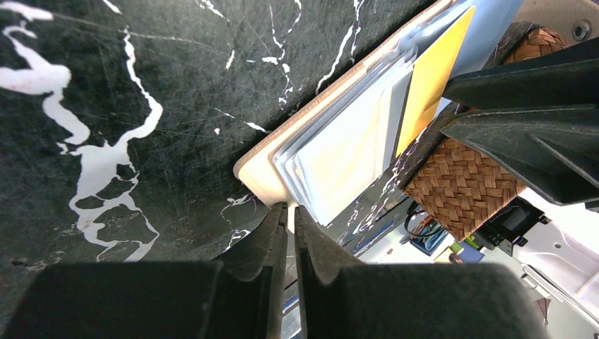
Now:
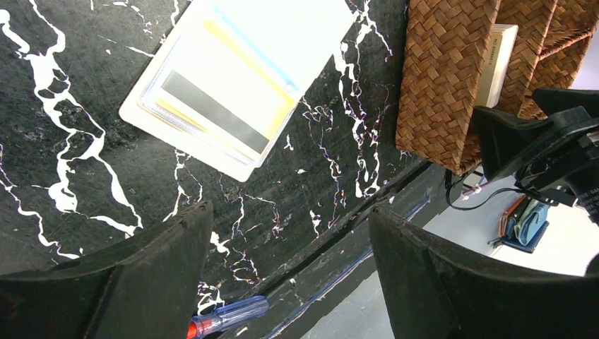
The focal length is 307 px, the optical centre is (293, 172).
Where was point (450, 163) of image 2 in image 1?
[458, 232]
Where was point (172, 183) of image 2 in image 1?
hidden
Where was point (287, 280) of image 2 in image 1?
hidden
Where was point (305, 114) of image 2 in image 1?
hidden
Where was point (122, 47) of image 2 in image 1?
[239, 124]
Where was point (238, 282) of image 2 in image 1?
hidden
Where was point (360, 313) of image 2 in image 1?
hidden
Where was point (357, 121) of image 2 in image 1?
[394, 175]
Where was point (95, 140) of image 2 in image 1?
[141, 246]
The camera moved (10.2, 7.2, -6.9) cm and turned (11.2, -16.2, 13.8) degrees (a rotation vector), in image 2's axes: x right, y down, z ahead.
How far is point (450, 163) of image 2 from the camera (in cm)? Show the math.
In image 1: (458, 232)
Lens distortion: small
Corrected for the turn = (458, 232) rotated by (-11.2, 16.2, -13.8) degrees = (631, 253)
Parallax in x = 631 - 450 = 181 px
Pixels from centre = 631 - 293 = 338 px
Depth = (focal length · move right - pixels from centre · move ahead) / parallax = (307 · 10.2 - 338 · (-6.9)) / 181 = (3131.4 - (-2332.2)) / 181 = 5463.6 / 181 = 30.2 cm
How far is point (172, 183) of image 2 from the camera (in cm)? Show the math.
In image 1: hidden, so can't triangulate
Depth ≈ 21.3 cm
